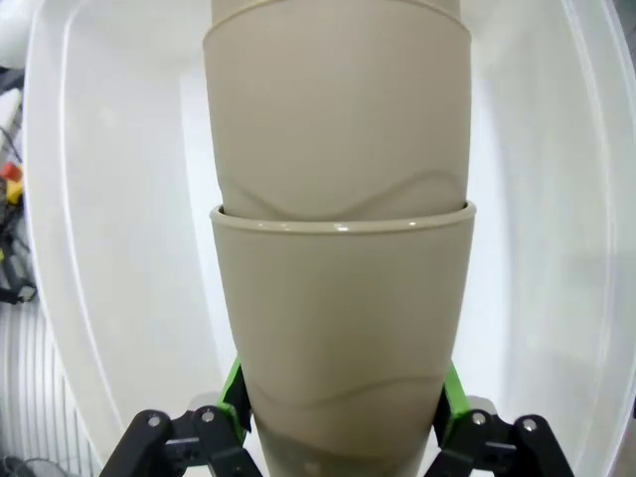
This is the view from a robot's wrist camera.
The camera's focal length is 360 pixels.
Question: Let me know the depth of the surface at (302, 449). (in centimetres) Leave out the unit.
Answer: 9.4

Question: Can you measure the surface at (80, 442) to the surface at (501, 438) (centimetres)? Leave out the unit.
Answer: 65.2

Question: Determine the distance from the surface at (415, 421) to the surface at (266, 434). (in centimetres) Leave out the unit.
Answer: 4.6

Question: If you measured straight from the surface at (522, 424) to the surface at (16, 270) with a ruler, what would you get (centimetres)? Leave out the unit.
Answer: 81.1

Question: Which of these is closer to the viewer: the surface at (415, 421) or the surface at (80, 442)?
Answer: surface at (415, 421)

